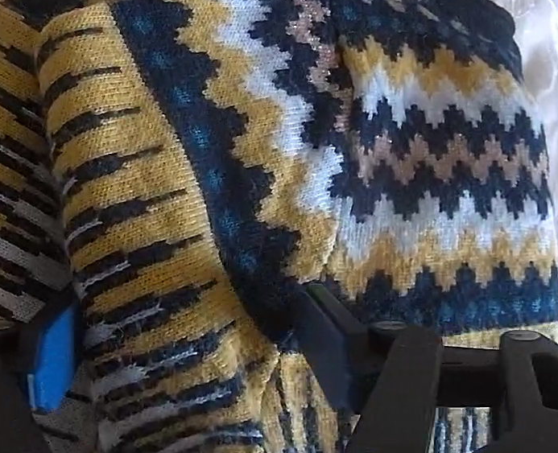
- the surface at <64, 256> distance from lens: 155 millimetres
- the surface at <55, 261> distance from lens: 154 millimetres
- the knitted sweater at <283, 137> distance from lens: 156 millimetres
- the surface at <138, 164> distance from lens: 140 millimetres
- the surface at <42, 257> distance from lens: 153 millimetres
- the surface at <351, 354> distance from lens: 103 millimetres
